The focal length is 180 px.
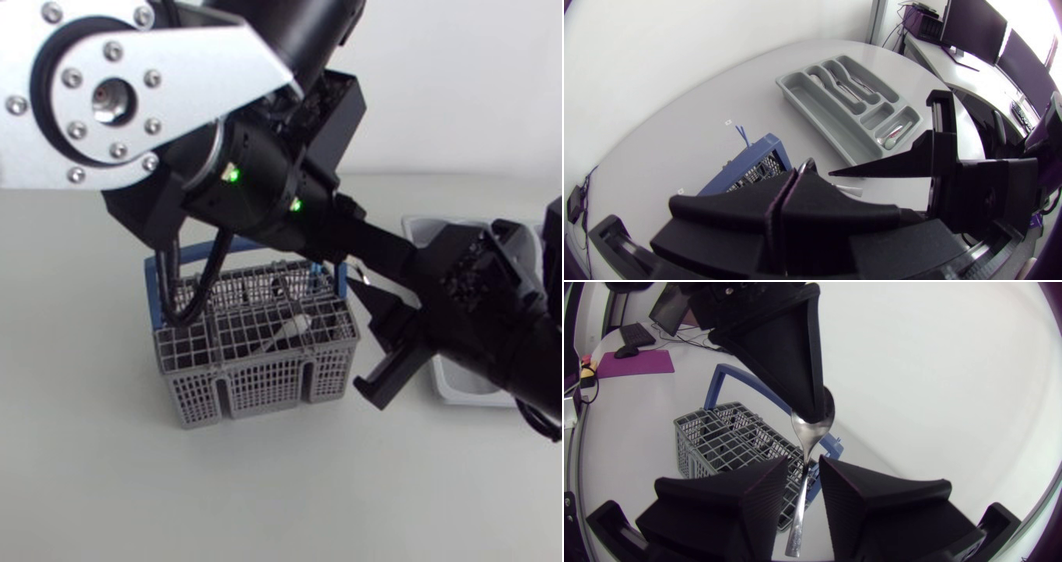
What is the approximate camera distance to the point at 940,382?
0.516m

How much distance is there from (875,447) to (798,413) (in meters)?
0.680

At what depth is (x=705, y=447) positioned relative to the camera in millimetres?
210

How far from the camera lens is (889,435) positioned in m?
0.660

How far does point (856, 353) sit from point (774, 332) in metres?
0.703

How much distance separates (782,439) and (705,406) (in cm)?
14.6

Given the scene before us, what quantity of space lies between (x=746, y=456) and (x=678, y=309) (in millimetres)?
905

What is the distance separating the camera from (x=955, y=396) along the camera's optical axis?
19.01 inches

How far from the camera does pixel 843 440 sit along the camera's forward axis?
0.666 metres

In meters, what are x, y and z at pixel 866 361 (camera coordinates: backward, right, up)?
(-0.682, 0.250, 0.217)

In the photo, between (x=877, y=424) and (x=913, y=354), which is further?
(x=877, y=424)

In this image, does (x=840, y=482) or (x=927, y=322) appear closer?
(x=840, y=482)

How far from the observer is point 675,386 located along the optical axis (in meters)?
0.449

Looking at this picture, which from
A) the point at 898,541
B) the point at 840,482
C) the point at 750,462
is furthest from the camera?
the point at 750,462

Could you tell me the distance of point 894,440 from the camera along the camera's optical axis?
651 millimetres

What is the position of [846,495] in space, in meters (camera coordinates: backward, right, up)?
(-0.057, 0.014, -0.029)

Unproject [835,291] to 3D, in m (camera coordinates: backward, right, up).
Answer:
(-0.705, 0.146, 0.595)

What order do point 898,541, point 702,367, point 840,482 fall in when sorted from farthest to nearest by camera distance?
1. point 702,367
2. point 840,482
3. point 898,541

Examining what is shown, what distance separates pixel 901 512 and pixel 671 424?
457 millimetres

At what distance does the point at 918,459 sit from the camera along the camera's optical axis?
0.593 meters

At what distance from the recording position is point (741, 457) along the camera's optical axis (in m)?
0.226

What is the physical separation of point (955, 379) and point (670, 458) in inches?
34.55

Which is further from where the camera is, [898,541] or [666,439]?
[666,439]
